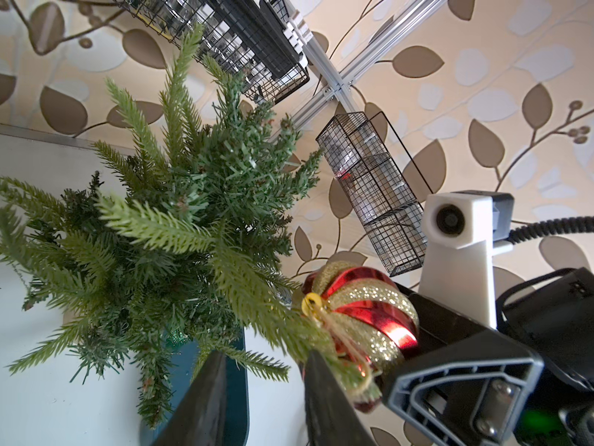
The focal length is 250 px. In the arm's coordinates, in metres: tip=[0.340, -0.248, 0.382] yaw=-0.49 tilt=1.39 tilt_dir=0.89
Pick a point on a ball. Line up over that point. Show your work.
Ball: pixel (366, 309)
Spot straight below the gripper: below the image
Error right in the image ≈ 0.055 m
Error up in the image ≈ 0.034 m
Image right, in the arm's axes = (cos(yaw), sin(yaw)) = (cos(-0.49), sin(-0.49)) = (0.882, -0.471)
Image up, in the arm's axes = (-sin(yaw), cos(yaw)) = (0.471, 0.882)
Move = error right × image right + error up × image up = 0.055 × (0.882, -0.471) + 0.034 × (0.471, 0.882) = (0.065, 0.004) m
Target = tip + move = (0.340, -0.248) + (0.065, 0.004) = (0.405, -0.244) m
Length of the move = √(0.065² + 0.004²) = 0.065 m
Already lined up (within 0.02 m)? 0.065 ≥ 0.02, so no
